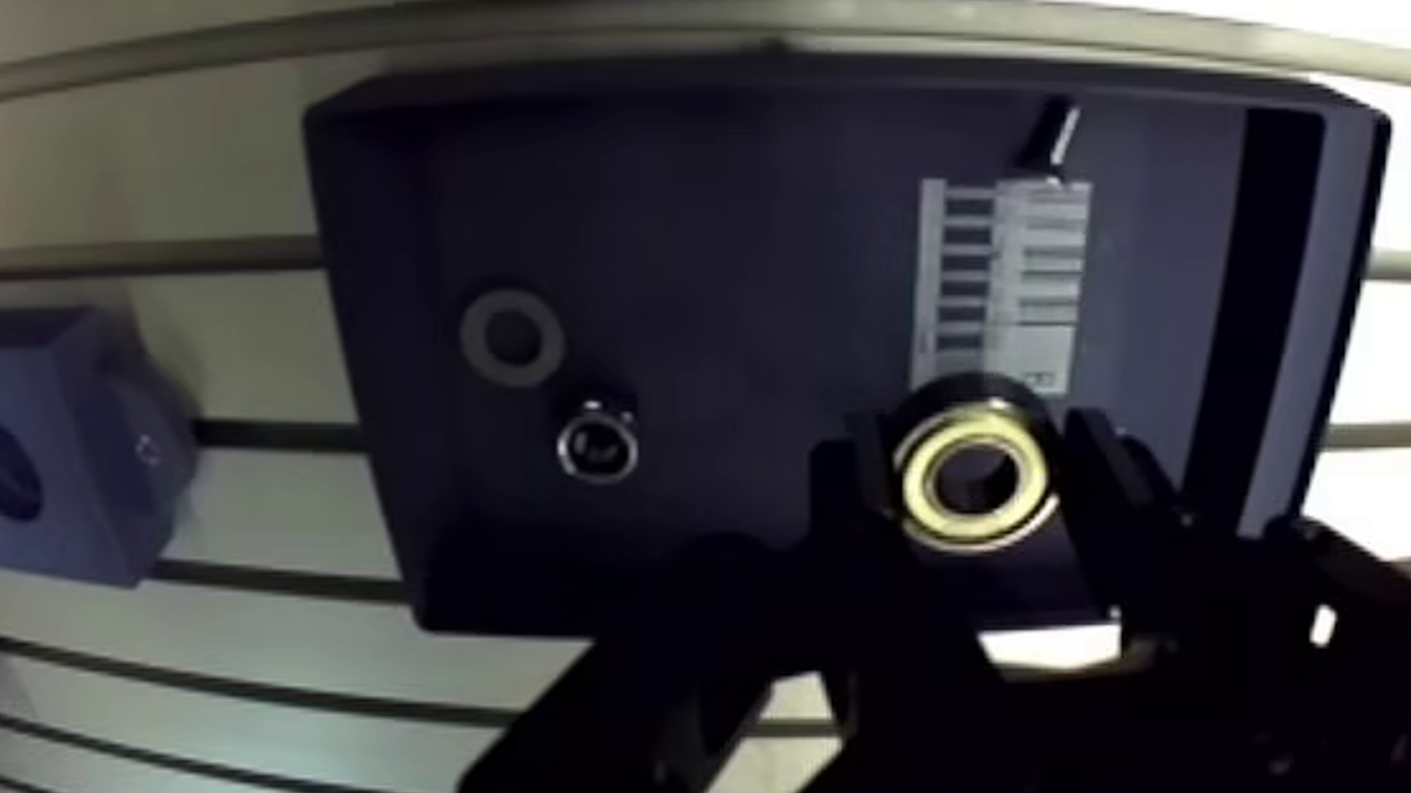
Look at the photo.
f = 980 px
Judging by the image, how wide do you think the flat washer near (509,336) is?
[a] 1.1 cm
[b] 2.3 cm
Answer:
[b]
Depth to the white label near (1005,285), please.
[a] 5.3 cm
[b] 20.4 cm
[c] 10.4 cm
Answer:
[b]
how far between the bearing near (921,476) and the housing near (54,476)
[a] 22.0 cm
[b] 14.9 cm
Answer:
[a]
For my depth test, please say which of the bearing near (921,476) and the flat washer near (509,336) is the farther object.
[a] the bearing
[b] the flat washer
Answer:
[b]
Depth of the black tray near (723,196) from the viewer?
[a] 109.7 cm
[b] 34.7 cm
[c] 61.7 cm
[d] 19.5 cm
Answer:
[d]
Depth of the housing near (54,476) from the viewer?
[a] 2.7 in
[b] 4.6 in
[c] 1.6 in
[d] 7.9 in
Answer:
[d]
